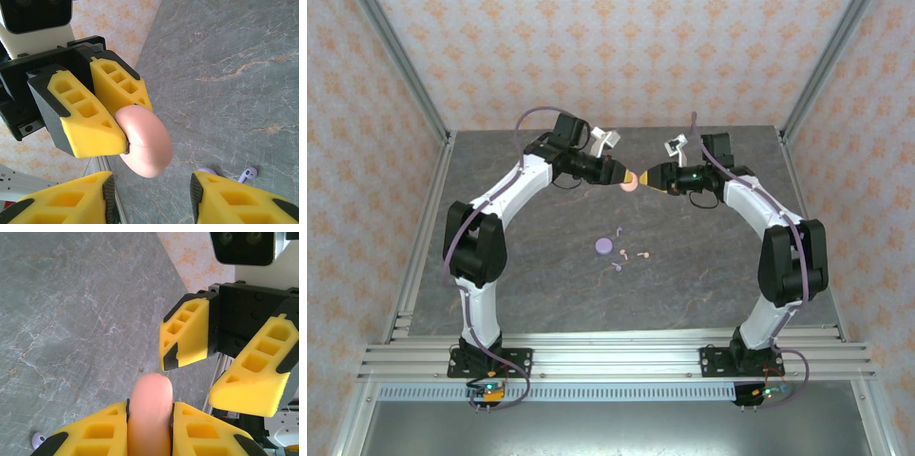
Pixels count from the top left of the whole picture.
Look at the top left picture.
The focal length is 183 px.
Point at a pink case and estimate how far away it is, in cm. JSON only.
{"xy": [145, 143], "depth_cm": 10.1}
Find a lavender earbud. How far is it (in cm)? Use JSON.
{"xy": [248, 173], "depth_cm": 23.7}
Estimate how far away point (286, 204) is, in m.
0.060
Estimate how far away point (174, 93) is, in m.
0.441
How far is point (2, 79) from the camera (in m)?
0.116
